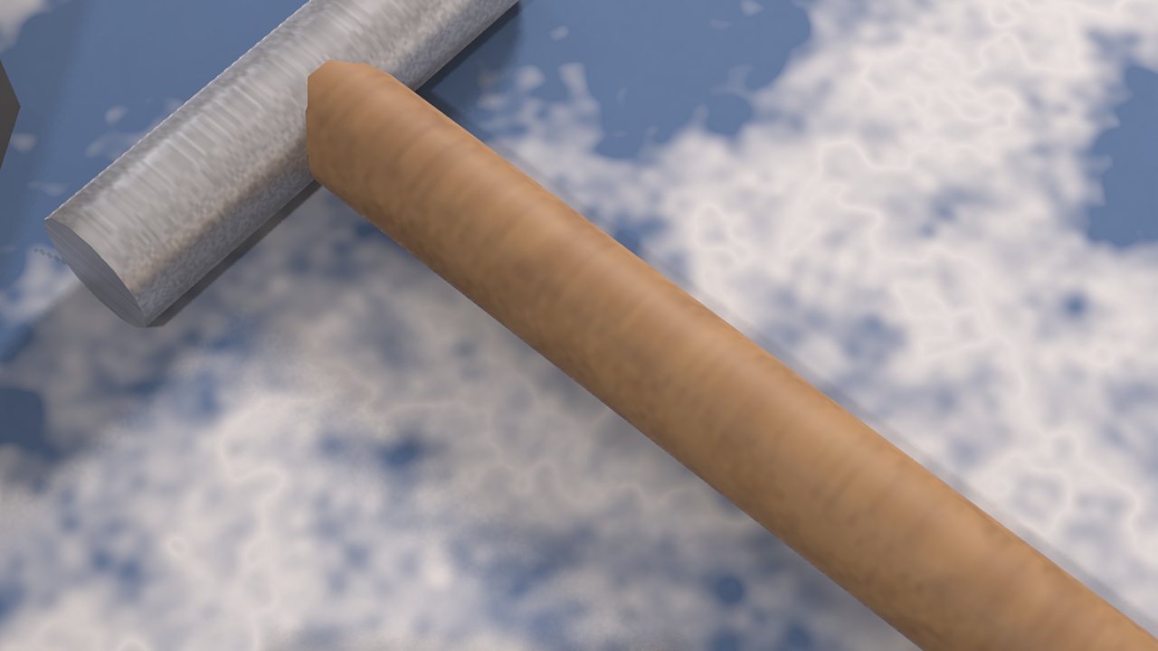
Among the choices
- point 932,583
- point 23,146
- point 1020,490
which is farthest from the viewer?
point 23,146

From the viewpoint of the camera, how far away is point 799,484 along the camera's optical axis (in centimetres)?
31.7

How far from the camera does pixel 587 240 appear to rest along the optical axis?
1.114 feet

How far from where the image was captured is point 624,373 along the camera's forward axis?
0.330m

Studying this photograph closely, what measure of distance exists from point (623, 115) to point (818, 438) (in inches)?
3.73

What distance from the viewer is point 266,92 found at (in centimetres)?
35.3

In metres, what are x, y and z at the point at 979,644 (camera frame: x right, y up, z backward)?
(0.065, -0.052, -0.305)

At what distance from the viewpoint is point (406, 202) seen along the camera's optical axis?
1.139 feet

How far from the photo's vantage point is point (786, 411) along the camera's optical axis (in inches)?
12.64

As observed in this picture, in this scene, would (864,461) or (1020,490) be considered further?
(1020,490)

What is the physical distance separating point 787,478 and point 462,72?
0.121m

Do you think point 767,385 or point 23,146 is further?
point 23,146

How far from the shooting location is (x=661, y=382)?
327 mm

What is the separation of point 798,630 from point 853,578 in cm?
1.8

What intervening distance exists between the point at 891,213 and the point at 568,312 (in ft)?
0.250

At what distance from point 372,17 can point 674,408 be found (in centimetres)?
9.9

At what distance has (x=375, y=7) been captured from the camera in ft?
1.193

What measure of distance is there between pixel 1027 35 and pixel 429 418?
0.150 m

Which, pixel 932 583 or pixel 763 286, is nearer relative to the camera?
pixel 932 583

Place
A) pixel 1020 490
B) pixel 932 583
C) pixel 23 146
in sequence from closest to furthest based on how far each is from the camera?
pixel 932 583
pixel 1020 490
pixel 23 146

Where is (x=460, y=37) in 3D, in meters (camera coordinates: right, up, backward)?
(-0.023, 0.057, -0.376)

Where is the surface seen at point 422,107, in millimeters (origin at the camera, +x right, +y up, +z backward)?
(-30, 41, -356)

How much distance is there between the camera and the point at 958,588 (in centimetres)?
30.7
